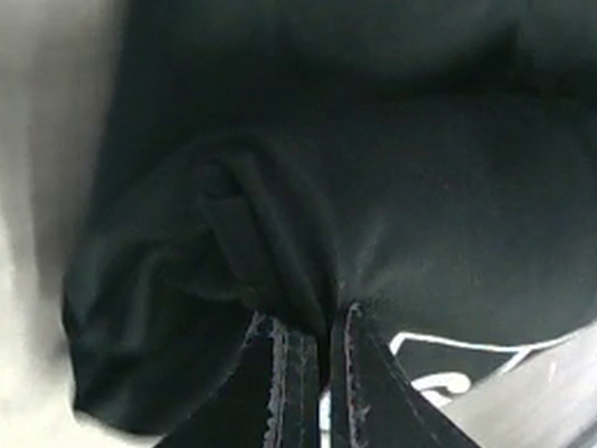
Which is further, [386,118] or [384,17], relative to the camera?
[384,17]

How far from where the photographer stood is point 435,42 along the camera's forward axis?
0.722 ft

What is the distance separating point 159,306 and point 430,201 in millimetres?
56

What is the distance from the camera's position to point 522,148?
195 mm

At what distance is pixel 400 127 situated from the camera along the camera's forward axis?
0.591 ft

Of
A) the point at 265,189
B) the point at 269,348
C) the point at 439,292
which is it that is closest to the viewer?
the point at 269,348

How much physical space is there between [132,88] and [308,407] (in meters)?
0.093

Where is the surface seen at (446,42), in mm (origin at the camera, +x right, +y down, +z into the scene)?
(37, -45, 223)

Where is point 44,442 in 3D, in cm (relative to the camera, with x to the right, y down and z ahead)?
(-5.6, 4.8, 20.4)

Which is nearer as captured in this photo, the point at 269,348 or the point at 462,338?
the point at 269,348

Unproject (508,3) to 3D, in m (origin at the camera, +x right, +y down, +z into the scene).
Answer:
(0.055, -0.058, 0.233)

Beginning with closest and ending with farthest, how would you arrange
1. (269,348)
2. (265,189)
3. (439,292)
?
(269,348) < (265,189) < (439,292)

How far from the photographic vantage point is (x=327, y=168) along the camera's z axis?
0.531 feet

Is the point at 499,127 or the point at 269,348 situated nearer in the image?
the point at 269,348

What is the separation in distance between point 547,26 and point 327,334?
0.524 ft

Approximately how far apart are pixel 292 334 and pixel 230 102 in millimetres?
78

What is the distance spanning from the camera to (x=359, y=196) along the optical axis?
0.163m

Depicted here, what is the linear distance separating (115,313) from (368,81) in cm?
8.0

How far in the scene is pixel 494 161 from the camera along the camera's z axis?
0.617 ft

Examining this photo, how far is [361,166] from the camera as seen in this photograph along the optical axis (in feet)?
0.547

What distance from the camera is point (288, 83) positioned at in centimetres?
19.4

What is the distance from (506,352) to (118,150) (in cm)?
9.7

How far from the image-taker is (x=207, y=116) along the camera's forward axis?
0.597 feet
